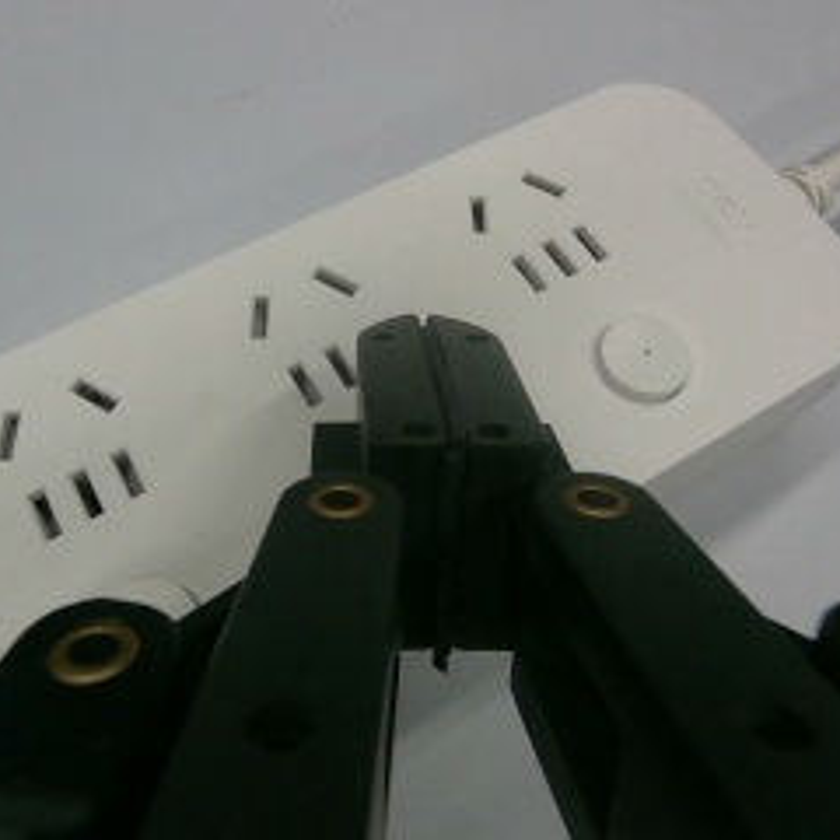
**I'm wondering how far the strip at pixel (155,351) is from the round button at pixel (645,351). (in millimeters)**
Around 78 mm.

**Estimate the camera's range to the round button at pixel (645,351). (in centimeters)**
About 12.1 cm.

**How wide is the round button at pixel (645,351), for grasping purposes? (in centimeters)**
About 1.5 cm.

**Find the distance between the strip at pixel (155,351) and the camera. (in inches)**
Close to 4.7 in.

